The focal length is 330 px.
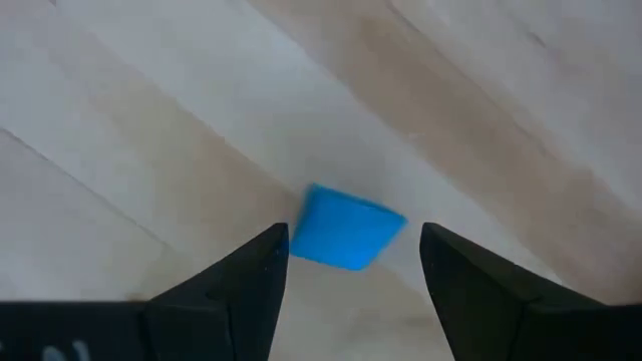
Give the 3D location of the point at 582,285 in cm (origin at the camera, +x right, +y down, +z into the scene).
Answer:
(12.5, 4.9, 15.8)

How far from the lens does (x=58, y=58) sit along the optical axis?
11.4 cm

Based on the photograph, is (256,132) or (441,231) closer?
(441,231)

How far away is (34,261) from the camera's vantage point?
0.12 metres

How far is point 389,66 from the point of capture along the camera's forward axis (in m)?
0.13

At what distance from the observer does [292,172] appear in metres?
0.13

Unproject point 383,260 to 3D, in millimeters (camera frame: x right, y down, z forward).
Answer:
(25, 33, 141)

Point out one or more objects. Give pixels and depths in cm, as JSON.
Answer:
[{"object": "small blue block", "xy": [348, 230], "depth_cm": 12.9}, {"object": "table", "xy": [151, 131], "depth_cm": 12.1}]

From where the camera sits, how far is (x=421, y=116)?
0.14m

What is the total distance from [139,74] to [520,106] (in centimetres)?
15.5

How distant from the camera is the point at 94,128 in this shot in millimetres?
118

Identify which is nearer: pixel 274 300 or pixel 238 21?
pixel 274 300

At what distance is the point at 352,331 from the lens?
5.61 inches

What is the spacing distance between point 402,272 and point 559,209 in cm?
8.0

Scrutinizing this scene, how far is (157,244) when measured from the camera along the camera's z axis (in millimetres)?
126

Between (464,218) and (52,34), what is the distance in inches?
6.81

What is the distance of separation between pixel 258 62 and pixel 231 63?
0.40 inches

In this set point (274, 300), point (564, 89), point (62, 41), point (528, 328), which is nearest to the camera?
point (528, 328)
